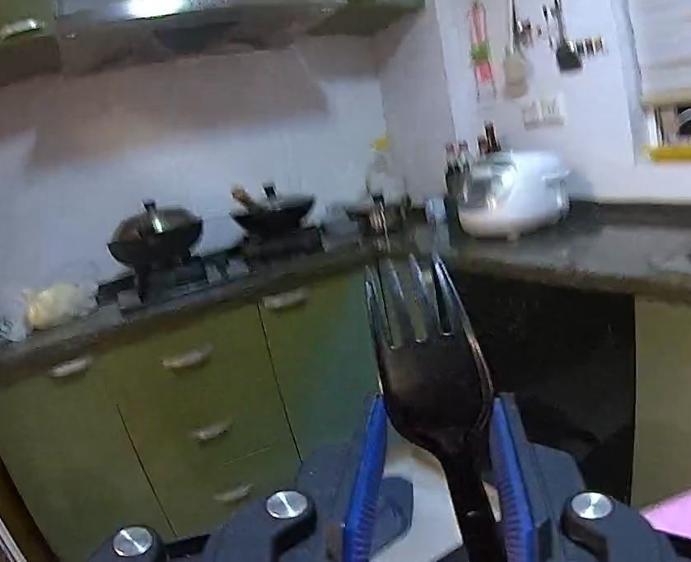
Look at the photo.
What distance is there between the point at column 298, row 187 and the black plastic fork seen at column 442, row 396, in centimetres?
Around 193.5cm
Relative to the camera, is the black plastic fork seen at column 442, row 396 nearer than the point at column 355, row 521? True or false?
False
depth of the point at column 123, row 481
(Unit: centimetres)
Around 127.4cm
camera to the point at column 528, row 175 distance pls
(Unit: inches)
Around 49.1in
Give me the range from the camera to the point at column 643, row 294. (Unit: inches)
Around 29.9in
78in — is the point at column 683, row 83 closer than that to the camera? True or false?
True
